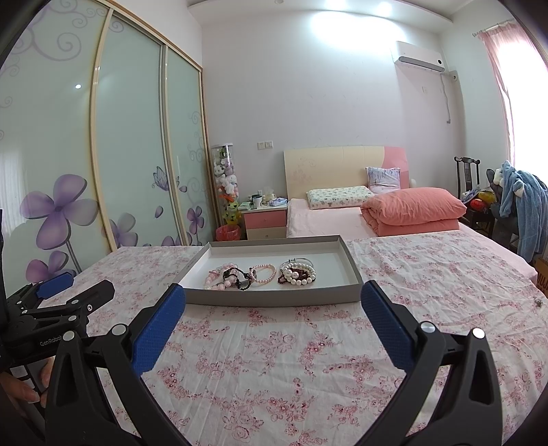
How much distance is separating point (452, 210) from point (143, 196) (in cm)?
210.6

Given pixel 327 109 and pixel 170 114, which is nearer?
pixel 170 114

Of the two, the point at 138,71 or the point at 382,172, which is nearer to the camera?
the point at 138,71

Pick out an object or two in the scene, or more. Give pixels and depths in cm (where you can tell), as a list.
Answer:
- grey tray [274, 297]: 30.4 cm
- bracelets [260, 274]

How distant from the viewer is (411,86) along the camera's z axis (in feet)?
6.12

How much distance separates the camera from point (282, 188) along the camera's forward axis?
7.974 feet

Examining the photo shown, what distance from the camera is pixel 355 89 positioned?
1999 millimetres

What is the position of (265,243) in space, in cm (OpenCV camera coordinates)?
(-1.9, 5.1, 50.7)

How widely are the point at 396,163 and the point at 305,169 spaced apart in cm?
111.9

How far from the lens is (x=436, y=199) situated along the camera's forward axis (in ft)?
3.54

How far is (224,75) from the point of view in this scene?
207.7cm

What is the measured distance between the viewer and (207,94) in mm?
2164

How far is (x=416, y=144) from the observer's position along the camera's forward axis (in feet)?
6.87

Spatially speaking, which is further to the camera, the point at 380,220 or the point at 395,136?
the point at 395,136

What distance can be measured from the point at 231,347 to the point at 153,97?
1803 millimetres

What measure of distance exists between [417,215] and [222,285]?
1.22 m

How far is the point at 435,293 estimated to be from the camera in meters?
0.27

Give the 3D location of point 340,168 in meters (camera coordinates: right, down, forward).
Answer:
(0.744, -0.598, 2.228)
